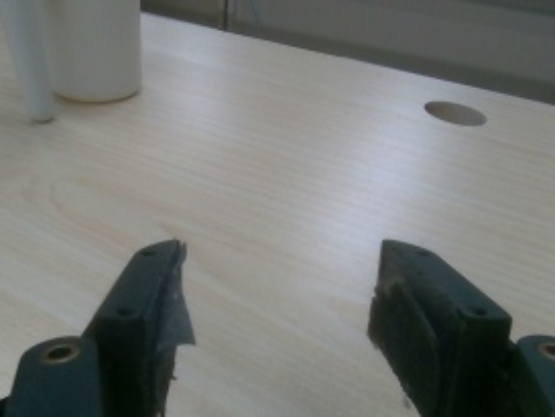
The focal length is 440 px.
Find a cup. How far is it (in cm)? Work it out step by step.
Position in the image: (74, 37)
Edge pixels: (12, 61), (138, 57)
Apparent size = √((138 − 12)² + (61 − 57)²) = 126 px
True size ≈ 8.7 cm
Distance from the camera = focal length × true size ÷ apparent size = 440 × 8.7 ÷ 126 = 30.4 cm
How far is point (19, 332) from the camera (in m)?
0.161
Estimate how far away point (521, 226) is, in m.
0.238
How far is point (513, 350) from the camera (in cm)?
7.0
